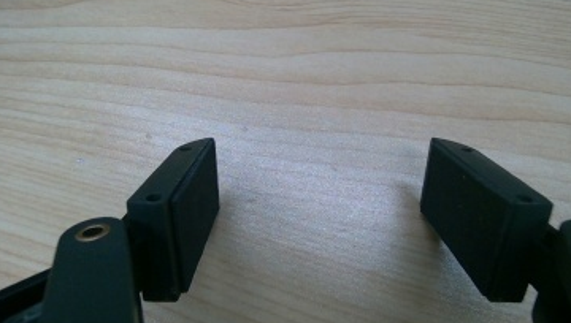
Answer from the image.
Q: I'd like the distance from the camera to the spot at pixel x=541, y=94. A rough figure will do.
A: Relative to the camera, the spot at pixel x=541, y=94 sits at a depth of 122 millimeters.
Q: What depth does the camera see the spot at pixel x=216, y=113 at? A rough figure will do.
A: The depth at the spot at pixel x=216, y=113 is 122 millimeters.
Q: I want to know how far the spot at pixel x=343, y=224 is from the camera. A rough figure will do.
A: Seen from the camera, the spot at pixel x=343, y=224 lies at a depth of 102 millimeters.
Q: Estimate the distance from the camera to the spot at pixel x=335, y=309. A rough figure will do.
A: The spot at pixel x=335, y=309 lies at roughly 91 millimeters from the camera.
Q: which one closer to camera, the spot at pixel x=525, y=173 or the spot at pixel x=351, y=21?
A: Comparing the spot at pixel x=525, y=173 with the spot at pixel x=351, y=21, the nearer to the camera is the spot at pixel x=525, y=173.
Q: If I'm looking through this camera, how far away is the spot at pixel x=73, y=190? A rough figure will do.
A: The camera is separated from the spot at pixel x=73, y=190 by 109 millimeters.
Q: How far is the spot at pixel x=73, y=190 from the spot at pixel x=216, y=113? A rough figure will do.
A: The vector from the spot at pixel x=73, y=190 to the spot at pixel x=216, y=113 has a length of 51 millimeters.
